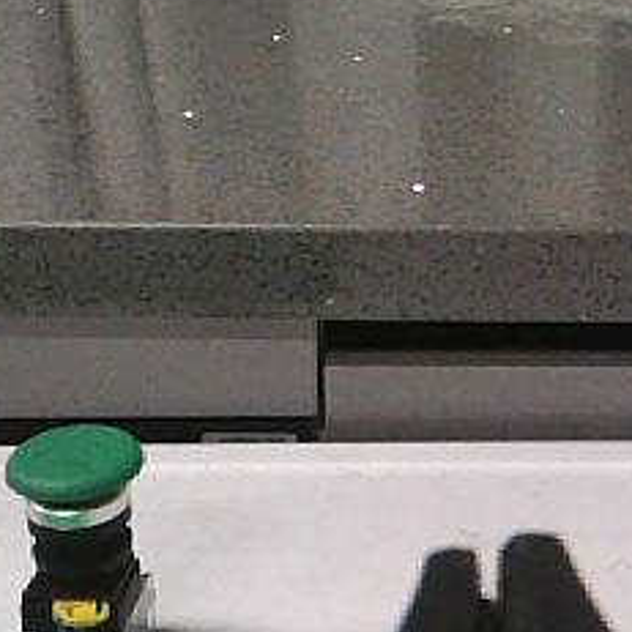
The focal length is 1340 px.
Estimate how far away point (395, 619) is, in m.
0.453
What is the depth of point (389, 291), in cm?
53.1
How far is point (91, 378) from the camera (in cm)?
55.5
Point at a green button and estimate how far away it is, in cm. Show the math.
Position in the image: (72, 463)
Opposite edges: (6, 466), (140, 466)
Apparent span = 140 - 6 = 134 px
True span ≈ 3.8 cm
Depth = focal length · true span / apparent span = 1340 · 3.8 / 134 = 38.0 cm
